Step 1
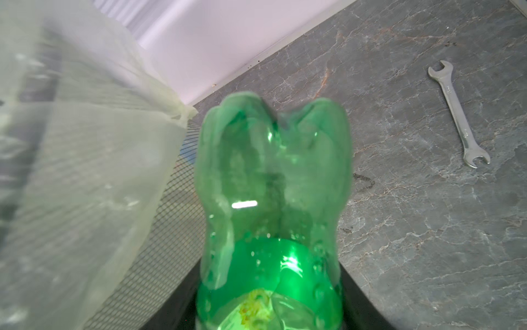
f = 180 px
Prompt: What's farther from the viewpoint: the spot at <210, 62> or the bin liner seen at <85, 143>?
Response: It's the spot at <210, 62>.

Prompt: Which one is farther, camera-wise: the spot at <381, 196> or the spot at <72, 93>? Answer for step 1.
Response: The spot at <381, 196>.

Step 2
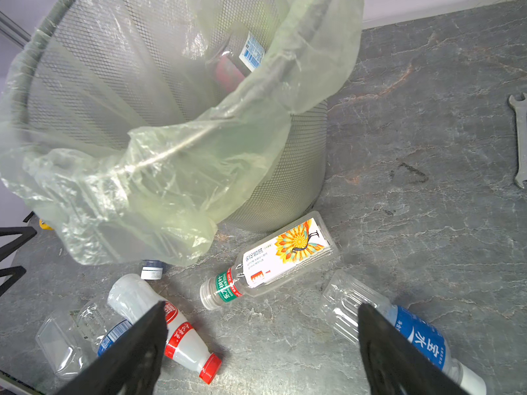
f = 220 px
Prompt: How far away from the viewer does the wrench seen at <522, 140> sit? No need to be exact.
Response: Roughly 12 inches.

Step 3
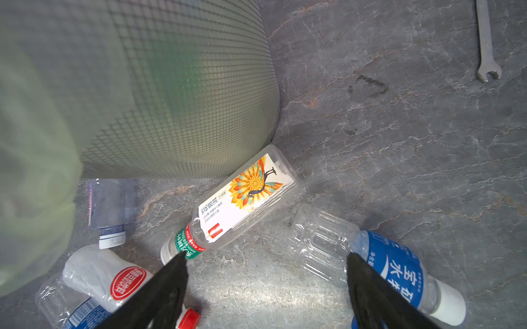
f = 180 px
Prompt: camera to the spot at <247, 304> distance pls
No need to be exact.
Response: Approximately 10 inches.

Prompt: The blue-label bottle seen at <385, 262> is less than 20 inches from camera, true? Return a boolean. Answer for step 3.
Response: True

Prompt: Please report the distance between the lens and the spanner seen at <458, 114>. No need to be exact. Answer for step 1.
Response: The depth is 9 inches.

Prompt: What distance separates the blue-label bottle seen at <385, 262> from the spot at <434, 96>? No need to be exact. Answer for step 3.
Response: Looks like 8 inches.

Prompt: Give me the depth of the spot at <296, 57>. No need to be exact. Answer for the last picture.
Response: Roughly 11 inches.

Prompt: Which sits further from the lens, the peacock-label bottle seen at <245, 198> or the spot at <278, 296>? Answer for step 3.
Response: The spot at <278, 296>.

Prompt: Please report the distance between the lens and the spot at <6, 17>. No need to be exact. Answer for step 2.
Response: It's roughly 21 inches from the lens.

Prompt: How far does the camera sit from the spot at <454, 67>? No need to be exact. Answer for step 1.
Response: That's 10 inches.

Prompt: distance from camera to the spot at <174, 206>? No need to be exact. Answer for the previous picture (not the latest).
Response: Approximately 5 inches.

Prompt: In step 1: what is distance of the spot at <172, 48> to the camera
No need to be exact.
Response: Depth: 15 inches.

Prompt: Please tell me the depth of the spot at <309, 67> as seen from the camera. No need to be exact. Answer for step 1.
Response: Its depth is about 14 inches.

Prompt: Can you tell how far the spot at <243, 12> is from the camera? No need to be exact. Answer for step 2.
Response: About 10 inches.

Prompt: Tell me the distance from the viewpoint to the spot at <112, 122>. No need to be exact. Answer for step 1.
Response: It's 4 inches away.

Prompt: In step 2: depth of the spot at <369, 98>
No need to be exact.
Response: That's 15 inches.

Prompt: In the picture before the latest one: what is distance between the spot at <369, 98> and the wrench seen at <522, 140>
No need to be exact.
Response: About 8 inches apart.

